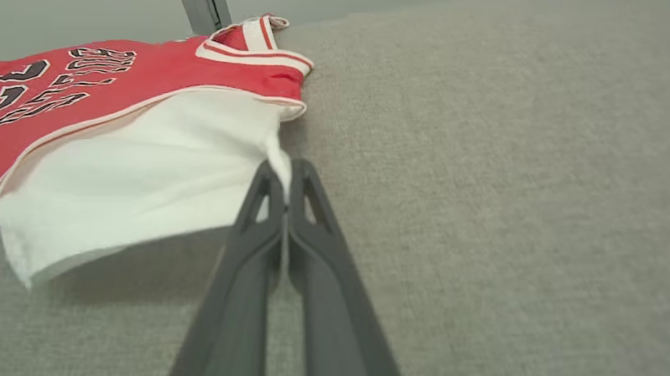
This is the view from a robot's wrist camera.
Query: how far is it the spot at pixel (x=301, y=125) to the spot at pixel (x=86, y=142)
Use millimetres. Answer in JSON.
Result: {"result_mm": 109}
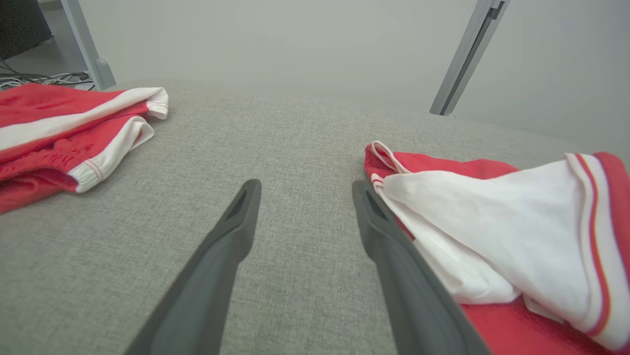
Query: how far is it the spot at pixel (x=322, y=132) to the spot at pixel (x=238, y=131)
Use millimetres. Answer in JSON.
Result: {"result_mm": 89}
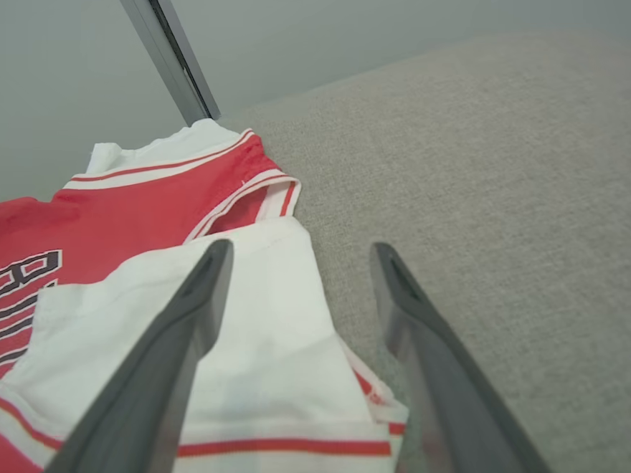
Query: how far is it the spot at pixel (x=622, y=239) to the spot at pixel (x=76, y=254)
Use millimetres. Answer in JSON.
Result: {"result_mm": 277}
